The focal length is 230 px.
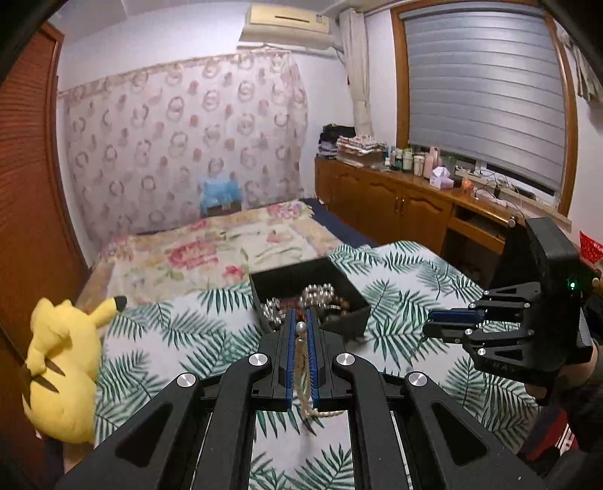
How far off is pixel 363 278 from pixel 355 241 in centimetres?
76.2

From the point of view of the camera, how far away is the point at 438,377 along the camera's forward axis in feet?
0.759

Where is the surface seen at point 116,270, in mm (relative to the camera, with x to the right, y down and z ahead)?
(-891, 69, 854)

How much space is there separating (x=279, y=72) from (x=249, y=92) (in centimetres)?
35.7

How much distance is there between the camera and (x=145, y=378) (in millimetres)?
225

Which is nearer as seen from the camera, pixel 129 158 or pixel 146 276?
pixel 146 276

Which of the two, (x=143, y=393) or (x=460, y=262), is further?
(x=460, y=262)

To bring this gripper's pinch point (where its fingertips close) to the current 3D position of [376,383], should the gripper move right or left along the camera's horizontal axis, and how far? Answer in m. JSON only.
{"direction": "right", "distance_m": 0.023}

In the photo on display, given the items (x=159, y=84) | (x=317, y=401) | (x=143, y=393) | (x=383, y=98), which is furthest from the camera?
(x=383, y=98)

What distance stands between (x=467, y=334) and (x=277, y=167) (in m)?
2.171

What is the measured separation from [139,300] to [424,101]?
229.1 cm

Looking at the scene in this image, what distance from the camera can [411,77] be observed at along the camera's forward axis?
1385 mm

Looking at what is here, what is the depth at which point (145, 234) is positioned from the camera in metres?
1.222

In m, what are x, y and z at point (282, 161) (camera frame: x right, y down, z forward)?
(-0.178, -0.900, 2.082)

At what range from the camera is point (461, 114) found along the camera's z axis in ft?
3.835

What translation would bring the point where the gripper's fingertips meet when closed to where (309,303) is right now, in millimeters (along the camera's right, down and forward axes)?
(11, 31, 189)

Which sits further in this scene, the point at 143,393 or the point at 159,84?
the point at 159,84

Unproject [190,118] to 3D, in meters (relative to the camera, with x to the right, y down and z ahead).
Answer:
(-0.938, -1.165, 1.553)

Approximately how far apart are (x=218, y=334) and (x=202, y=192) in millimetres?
1909

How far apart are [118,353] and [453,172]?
1897 millimetres

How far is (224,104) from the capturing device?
1.625 meters

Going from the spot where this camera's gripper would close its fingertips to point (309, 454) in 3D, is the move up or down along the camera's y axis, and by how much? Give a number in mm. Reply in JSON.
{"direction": "down", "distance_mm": 163}

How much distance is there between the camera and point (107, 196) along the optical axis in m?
1.445

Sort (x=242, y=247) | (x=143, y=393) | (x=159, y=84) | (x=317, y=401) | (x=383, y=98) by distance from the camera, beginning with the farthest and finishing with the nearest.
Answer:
(x=383, y=98) → (x=159, y=84) → (x=242, y=247) → (x=143, y=393) → (x=317, y=401)

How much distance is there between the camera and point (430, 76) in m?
1.233

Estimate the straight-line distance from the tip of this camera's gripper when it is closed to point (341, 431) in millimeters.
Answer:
166

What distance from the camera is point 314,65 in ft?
5.704
